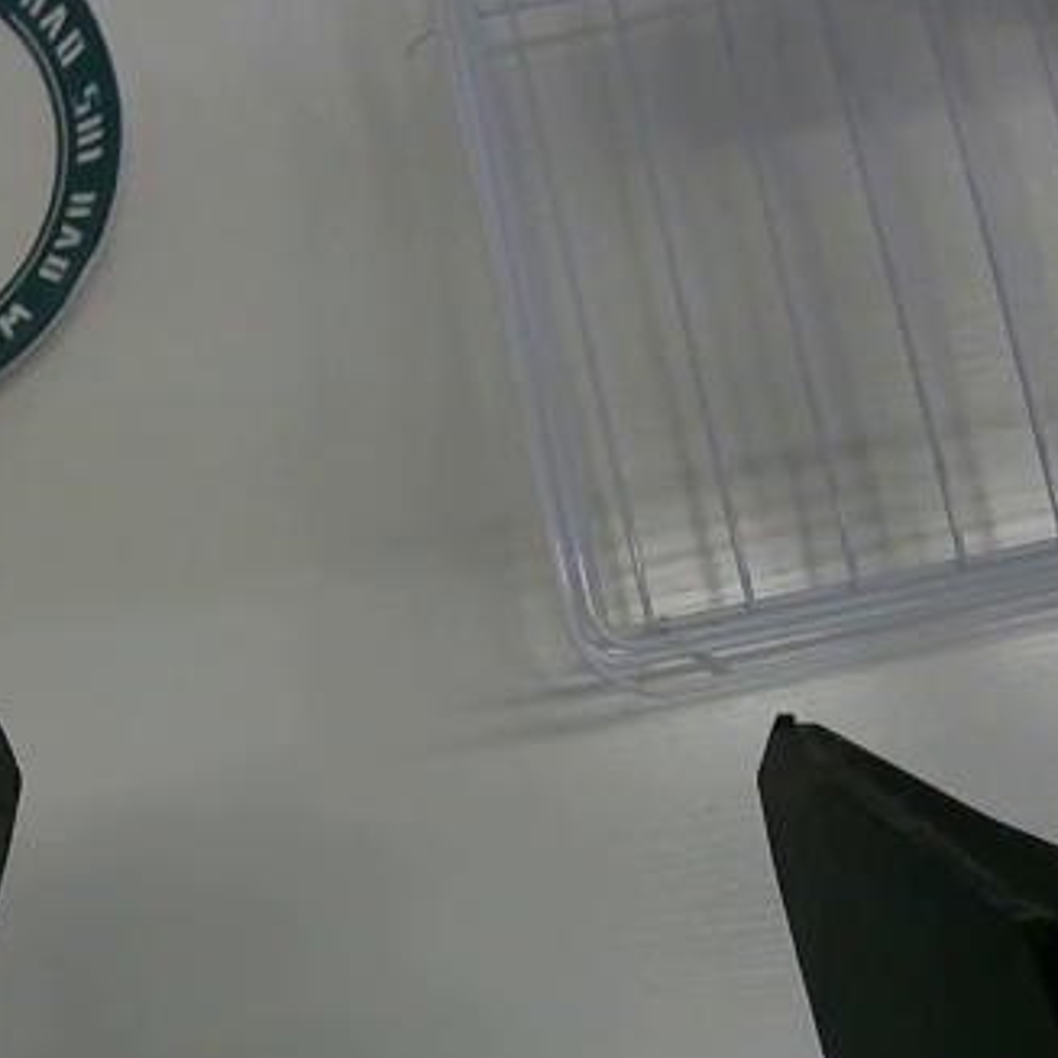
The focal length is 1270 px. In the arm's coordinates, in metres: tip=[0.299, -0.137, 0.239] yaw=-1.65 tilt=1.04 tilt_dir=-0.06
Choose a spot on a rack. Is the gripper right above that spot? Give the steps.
Rack: pixel (969, 182)
Spot straight below the gripper: (450, 781)
Gap right in the image ≈ 0.161 m
Gap up in the image ≈ 0.178 m
Image right, in the arm's axes = (cos(yaw), sin(yaw)) = (cos(-1.65), sin(-1.65)) = (-0.079, -0.997)
Image up, in the arm's axes = (-sin(yaw), cos(yaw)) = (0.997, -0.079)
Move = gap right × image right + gap up × image up = 0.161 × (-0.079, -0.997) + 0.178 × (0.997, -0.079) = (0.165, -0.175) m
Target = tip + move = (0.299, -0.137) + (0.165, -0.175) = (0.464, -0.312) m
Distance to move = √(0.165² + (-0.175)²) = 0.241 m
Lined up (within 0.02 m)? 0.241 ≥ 0.02, so no
